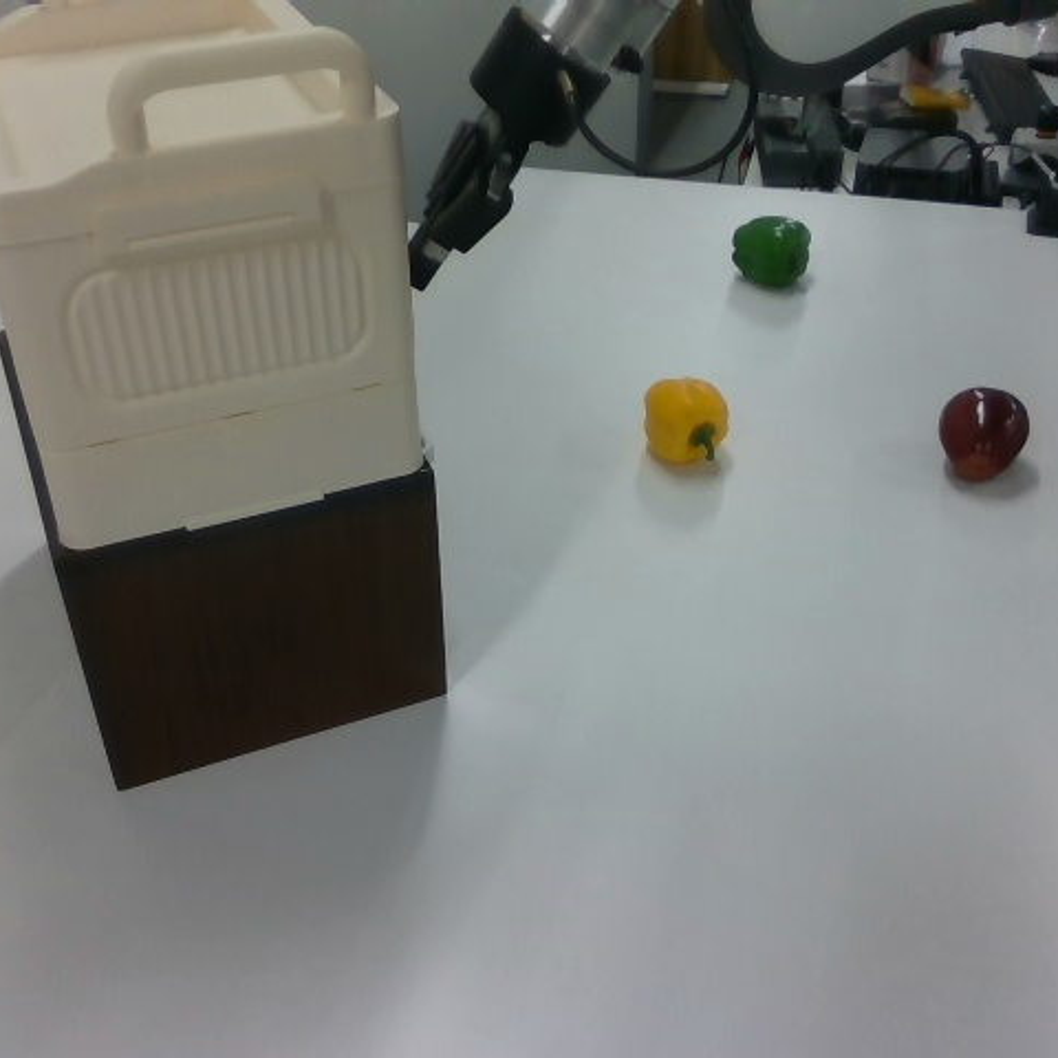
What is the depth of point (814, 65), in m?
0.700
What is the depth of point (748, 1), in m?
0.689
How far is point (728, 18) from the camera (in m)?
0.703
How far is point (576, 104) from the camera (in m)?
0.816
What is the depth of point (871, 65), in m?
0.709
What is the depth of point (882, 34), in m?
0.694
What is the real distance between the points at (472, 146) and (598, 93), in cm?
8.4
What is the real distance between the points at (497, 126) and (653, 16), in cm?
11.4
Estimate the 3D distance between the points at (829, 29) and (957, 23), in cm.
7.0
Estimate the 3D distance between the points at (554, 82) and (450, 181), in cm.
9.2
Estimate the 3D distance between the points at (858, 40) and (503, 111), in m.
0.217
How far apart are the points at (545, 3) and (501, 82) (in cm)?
5.3
